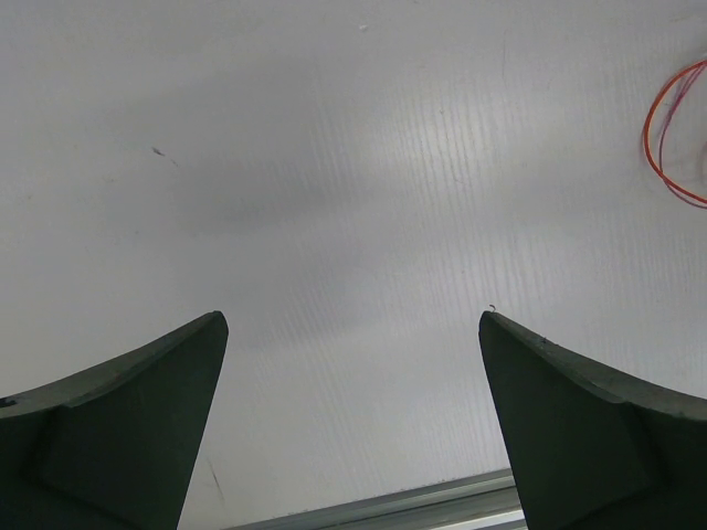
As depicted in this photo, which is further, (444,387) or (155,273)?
(444,387)

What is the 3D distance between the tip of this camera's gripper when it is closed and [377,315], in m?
0.130

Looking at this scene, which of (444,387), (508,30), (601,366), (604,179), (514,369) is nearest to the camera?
(601,366)

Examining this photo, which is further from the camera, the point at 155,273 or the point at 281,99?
the point at 155,273

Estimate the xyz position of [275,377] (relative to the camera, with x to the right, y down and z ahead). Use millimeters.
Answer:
(-45, 69, 291)

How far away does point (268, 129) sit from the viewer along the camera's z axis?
0.245 m

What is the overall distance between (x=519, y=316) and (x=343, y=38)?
0.198 m

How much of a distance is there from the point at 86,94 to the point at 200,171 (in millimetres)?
73

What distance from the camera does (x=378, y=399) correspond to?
11.60 inches

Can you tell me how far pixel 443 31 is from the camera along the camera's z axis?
23.0 centimetres

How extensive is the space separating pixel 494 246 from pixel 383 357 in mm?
101

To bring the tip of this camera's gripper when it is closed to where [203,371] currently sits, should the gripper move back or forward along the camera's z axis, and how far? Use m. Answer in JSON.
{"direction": "back", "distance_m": 0.021}

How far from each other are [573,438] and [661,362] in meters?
0.262

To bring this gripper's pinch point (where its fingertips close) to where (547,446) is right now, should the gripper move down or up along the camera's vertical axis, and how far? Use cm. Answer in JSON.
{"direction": "down", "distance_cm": 2.2}

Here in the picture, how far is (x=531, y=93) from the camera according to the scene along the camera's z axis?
9.37 inches

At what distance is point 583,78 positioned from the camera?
235mm

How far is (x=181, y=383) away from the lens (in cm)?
11.3

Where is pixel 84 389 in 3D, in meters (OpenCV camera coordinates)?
(-0.049, 0.022, 0.083)

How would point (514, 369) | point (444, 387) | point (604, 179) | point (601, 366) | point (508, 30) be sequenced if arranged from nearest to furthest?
1. point (601, 366)
2. point (514, 369)
3. point (508, 30)
4. point (604, 179)
5. point (444, 387)

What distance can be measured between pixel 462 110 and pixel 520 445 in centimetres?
19.1

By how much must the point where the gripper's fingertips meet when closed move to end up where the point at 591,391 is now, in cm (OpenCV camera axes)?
(4.8, 0.5, -7.1)

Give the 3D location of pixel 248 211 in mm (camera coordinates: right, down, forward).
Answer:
(-57, -38, 258)

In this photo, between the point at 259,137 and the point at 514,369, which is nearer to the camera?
the point at 514,369

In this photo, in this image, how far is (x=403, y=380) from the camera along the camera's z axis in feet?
0.953

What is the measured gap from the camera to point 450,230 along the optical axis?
0.261m

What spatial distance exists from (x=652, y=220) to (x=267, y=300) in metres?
0.244

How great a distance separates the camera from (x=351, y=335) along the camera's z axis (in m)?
0.281
